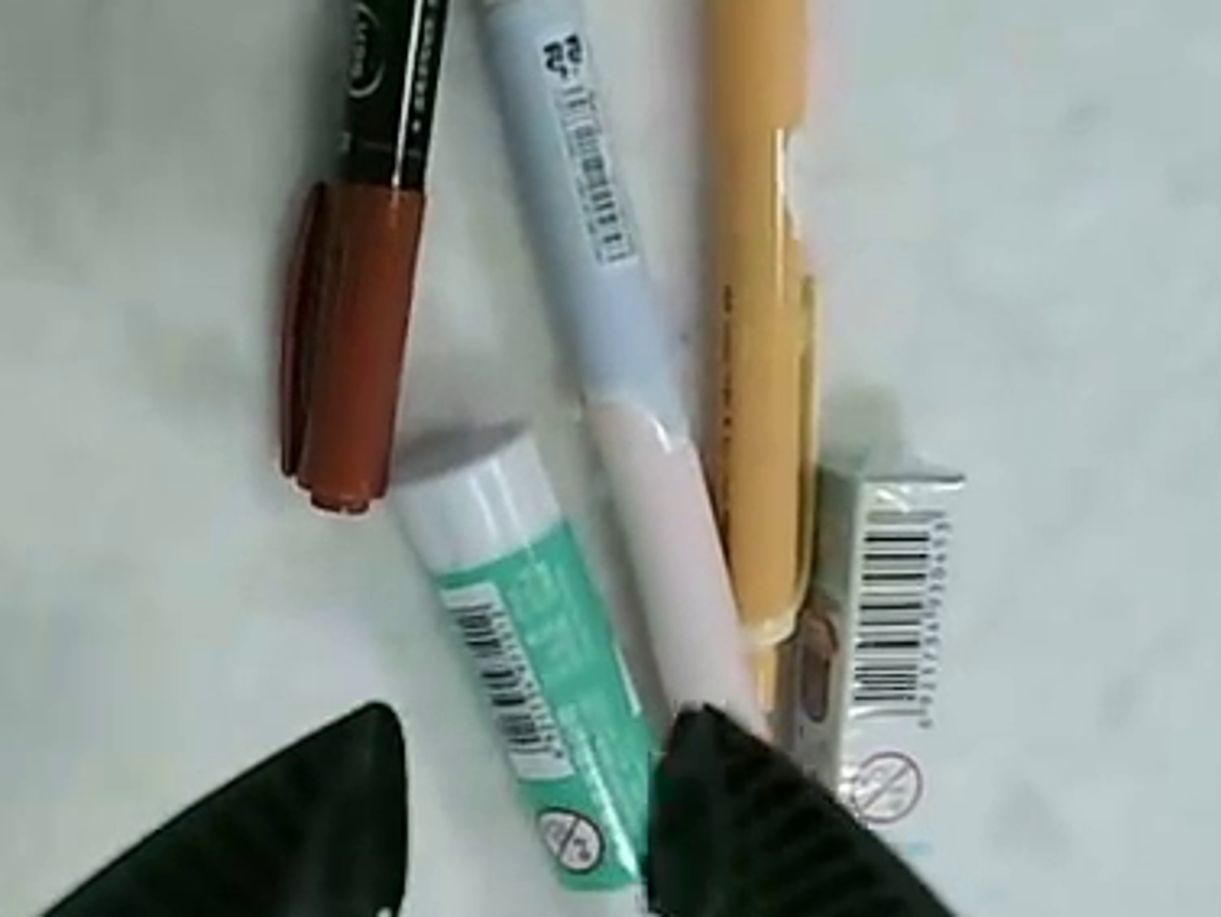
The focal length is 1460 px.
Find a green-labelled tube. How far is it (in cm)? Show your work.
Location: (523, 691)
Opposite edges: (501, 742), (632, 686)
Apparent size = √((632 − 501)² + (742 − 686)²) = 142 px
Real size ≈ 1.9 cm
Depth = focal length × real size / apparent size = 1460 × 1.9 / 142 = 19.5 cm
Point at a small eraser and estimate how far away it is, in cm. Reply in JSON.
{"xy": [879, 646], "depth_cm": 19.5}
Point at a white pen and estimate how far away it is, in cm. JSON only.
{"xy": [587, 254], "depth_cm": 18.7}
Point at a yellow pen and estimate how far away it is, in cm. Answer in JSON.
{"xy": [762, 157], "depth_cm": 19.0}
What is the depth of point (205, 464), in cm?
19.0
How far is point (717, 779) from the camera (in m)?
0.125
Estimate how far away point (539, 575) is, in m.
0.184
